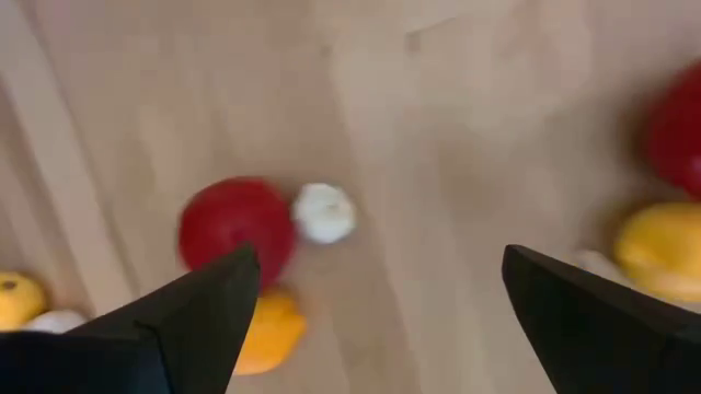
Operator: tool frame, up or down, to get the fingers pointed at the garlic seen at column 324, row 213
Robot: In the gripper frame, pointing straight at the garlic seen at column 324, row 213 requires the gripper to move down.
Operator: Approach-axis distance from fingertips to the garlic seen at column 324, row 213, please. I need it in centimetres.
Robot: The garlic seen at column 324, row 213: 8.8 cm.
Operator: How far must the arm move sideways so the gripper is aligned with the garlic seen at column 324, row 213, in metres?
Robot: Roughly 0.026 m left for the garlic seen at column 324, row 213.
